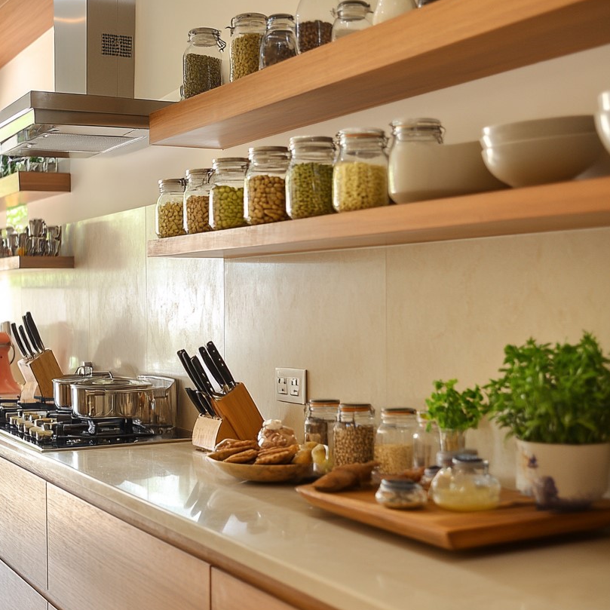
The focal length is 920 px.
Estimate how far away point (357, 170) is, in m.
1.717
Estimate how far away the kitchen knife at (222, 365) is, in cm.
241.8
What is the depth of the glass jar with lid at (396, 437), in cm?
179.7
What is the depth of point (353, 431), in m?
1.928
